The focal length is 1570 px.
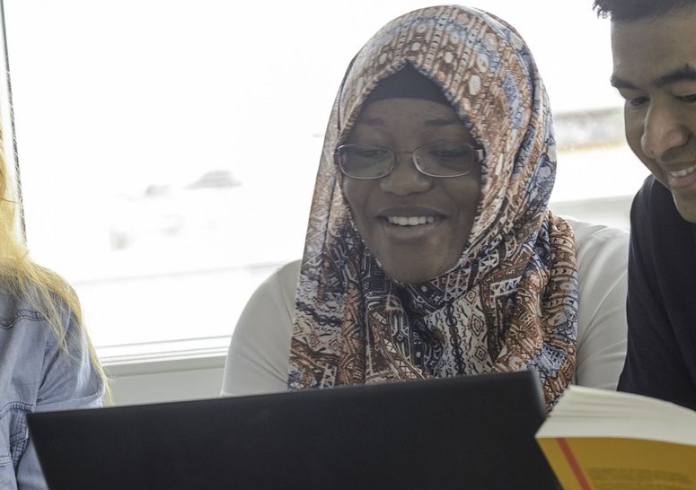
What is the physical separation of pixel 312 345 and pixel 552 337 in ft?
1.12

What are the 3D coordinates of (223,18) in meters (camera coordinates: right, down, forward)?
(-0.22, -0.40, 2.81)

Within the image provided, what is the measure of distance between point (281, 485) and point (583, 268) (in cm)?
104

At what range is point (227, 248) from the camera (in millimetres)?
2853

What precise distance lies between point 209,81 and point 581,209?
0.70 metres

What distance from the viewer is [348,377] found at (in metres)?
2.16

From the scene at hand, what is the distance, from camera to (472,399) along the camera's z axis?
1.16 metres

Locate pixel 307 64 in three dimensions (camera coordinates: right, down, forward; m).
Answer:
(-0.07, -0.32, 2.81)

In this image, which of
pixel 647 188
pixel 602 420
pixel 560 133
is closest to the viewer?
pixel 602 420

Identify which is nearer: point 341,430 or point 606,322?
point 341,430

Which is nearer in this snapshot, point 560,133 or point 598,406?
point 598,406

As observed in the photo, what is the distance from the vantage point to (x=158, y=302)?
2.87 meters

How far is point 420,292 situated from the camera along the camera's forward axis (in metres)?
2.16

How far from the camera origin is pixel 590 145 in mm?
2753

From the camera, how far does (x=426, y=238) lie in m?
2.12

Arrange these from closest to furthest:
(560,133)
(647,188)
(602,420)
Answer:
(602,420) < (647,188) < (560,133)

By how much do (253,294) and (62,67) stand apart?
0.77 meters

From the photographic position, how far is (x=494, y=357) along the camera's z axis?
6.80 ft

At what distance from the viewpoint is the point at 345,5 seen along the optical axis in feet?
9.14

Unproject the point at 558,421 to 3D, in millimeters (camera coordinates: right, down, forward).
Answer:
(153, 129, 1139)

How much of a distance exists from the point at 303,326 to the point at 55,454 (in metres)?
0.95

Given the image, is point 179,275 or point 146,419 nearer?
point 146,419

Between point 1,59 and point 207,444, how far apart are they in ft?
5.77
